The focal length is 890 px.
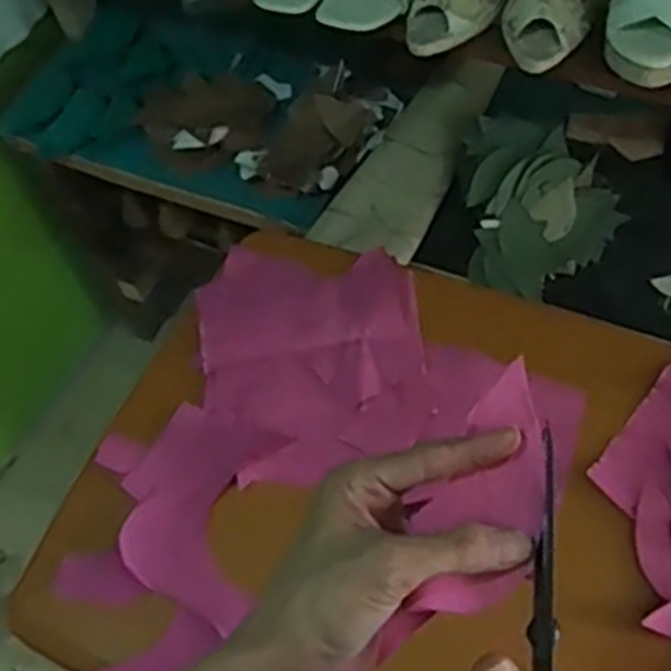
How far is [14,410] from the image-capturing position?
1583 millimetres

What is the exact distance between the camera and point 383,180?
1.071m

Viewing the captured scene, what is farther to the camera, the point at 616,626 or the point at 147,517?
the point at 147,517

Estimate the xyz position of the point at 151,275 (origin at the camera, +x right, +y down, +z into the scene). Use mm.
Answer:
(-320, -109, 1589)

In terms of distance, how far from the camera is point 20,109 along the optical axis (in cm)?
126.0

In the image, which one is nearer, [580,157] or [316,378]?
[316,378]

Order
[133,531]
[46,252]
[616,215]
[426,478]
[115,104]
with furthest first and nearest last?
[46,252] > [115,104] > [616,215] > [133,531] > [426,478]

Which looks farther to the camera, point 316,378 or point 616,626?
point 316,378

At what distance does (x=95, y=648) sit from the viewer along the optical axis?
2.594 ft

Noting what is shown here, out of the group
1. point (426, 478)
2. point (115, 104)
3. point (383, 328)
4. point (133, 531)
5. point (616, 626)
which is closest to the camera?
point (426, 478)

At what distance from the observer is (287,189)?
1.127 meters

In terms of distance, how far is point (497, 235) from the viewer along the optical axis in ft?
3.347

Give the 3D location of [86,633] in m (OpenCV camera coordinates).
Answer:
(-0.208, 0.248, 0.793)

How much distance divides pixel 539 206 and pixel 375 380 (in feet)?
1.043

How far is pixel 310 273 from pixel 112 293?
76.1 cm

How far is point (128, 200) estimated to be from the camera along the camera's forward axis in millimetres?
1392

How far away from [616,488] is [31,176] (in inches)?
39.31

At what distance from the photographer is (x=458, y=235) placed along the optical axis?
1.041 m

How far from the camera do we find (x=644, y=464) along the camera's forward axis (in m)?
0.793

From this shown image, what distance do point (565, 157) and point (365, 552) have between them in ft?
2.472

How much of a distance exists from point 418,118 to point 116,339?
81.5cm

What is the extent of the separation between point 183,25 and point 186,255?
0.429 metres

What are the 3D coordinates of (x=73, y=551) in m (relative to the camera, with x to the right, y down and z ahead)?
(-0.229, 0.188, 0.827)
